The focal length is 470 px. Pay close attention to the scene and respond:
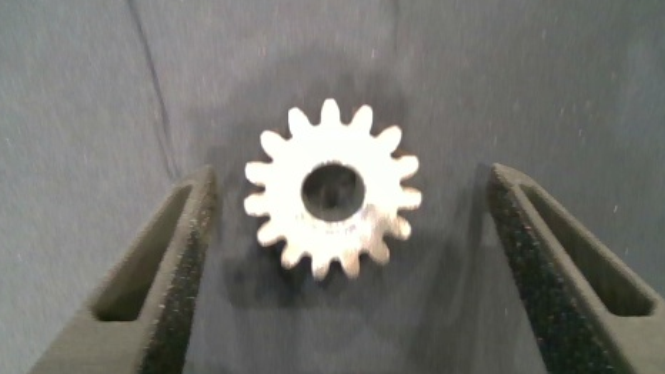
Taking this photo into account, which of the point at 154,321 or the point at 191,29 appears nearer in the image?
the point at 154,321

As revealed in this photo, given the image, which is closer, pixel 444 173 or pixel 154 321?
pixel 154 321

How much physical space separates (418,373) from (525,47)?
3.93 inches

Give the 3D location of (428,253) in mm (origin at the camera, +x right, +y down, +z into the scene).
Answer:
(28, 20, 137)

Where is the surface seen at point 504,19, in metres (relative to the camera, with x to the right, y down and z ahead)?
(0.046, -0.045, 0.128)

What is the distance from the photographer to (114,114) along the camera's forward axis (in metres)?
0.127

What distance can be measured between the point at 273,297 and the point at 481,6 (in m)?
0.100

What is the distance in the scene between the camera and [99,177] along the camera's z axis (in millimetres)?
129

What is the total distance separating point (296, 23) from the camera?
0.126m

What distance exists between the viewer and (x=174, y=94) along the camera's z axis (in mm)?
127

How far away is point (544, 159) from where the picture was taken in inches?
5.29

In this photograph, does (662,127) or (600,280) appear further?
(662,127)

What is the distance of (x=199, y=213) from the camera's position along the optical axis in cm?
10.4

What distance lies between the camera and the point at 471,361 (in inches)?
5.63

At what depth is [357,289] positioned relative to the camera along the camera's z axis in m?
0.138

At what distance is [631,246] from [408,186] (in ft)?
0.225

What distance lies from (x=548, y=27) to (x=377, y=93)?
0.162 ft

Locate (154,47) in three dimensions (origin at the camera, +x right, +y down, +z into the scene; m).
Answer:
(-0.049, -0.038, 0.125)

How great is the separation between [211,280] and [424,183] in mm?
68

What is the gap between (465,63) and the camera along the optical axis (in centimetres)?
13.0

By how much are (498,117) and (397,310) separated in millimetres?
63
